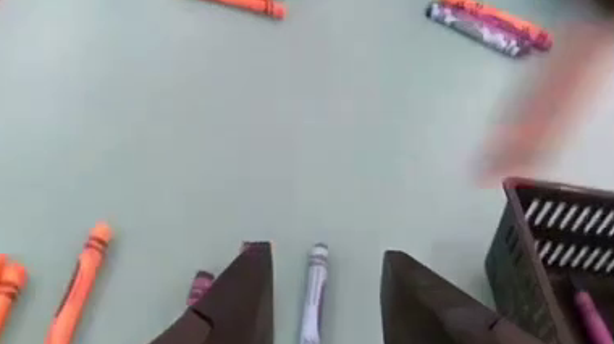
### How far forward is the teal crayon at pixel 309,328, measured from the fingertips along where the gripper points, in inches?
4

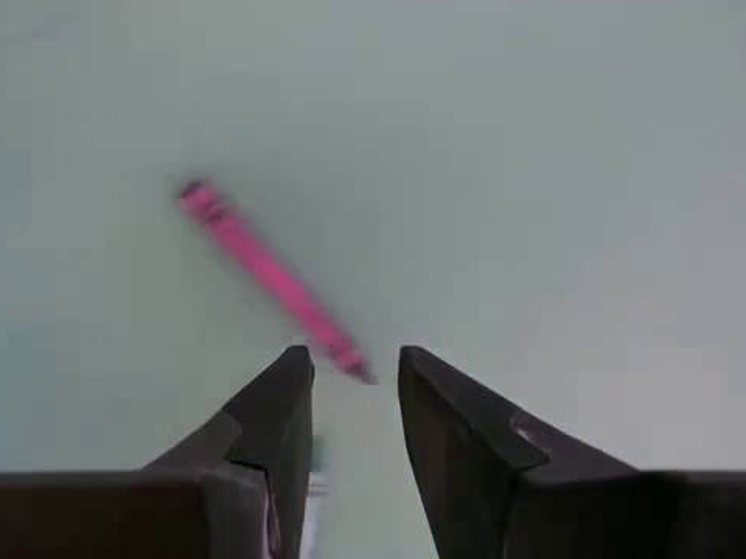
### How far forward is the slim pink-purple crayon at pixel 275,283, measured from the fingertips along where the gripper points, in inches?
2

